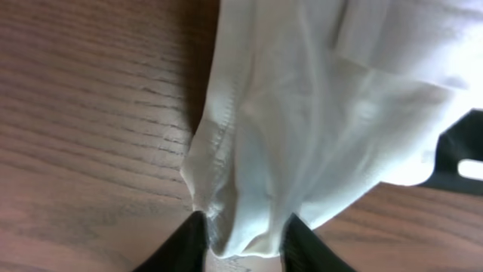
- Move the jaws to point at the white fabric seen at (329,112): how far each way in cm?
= right by 3.2; up by 4.1
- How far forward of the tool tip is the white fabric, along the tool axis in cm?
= 1.2
